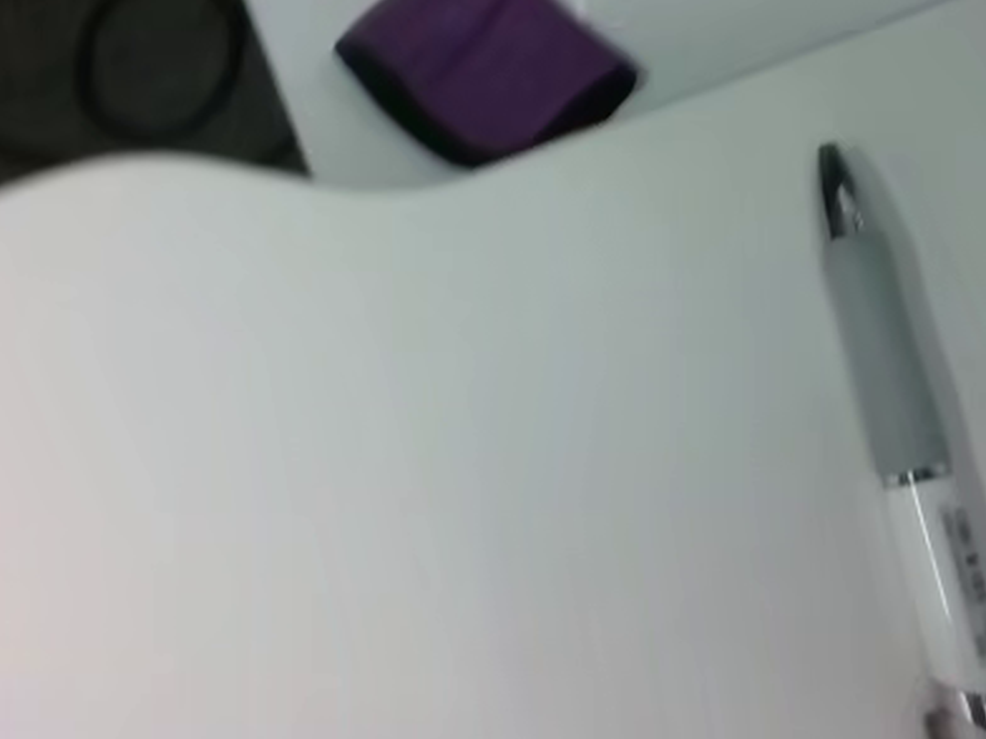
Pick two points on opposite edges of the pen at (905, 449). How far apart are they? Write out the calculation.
Physical span ~ 1.1 cm
Edge pixels: (875, 458), (945, 439)
Apparent span = sqrt((945 - 875)**2 + (458 - 439)**2) = 73 px
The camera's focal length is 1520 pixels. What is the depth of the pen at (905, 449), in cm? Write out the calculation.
Depth = focal length * physical span / apparent span = 1520 * 1.1 / 73 = 22.9 cm
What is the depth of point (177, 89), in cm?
105.4
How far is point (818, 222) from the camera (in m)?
0.25
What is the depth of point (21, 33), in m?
1.06
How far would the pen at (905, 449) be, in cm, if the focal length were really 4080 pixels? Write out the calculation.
Depth = focal length * physical span / apparent span = 4080 * 1.1 / 73 = 61.5 cm
